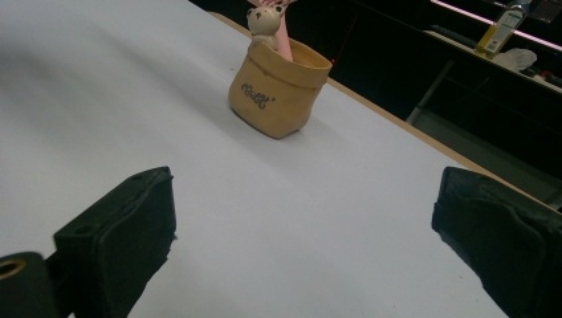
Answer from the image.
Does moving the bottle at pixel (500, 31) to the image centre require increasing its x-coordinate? no
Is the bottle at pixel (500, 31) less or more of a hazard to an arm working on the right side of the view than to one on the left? more
